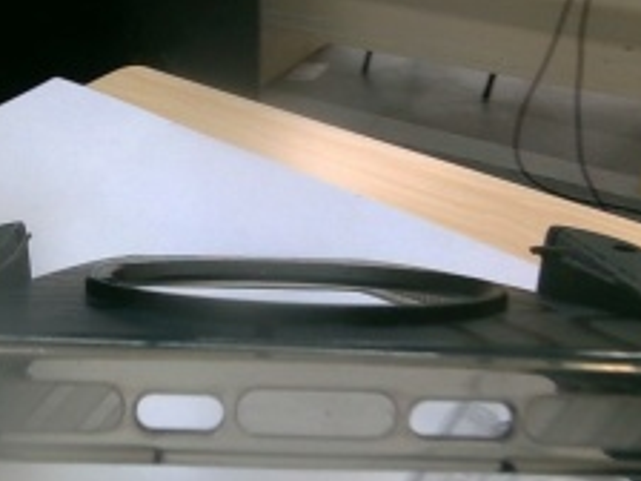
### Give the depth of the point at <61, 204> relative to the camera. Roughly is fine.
46 centimeters

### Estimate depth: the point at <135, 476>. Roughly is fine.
29 centimeters

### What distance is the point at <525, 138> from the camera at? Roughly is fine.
178 centimeters

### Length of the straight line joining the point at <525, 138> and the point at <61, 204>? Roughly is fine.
153 centimeters

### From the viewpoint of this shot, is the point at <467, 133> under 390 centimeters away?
Yes

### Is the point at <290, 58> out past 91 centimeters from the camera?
Yes

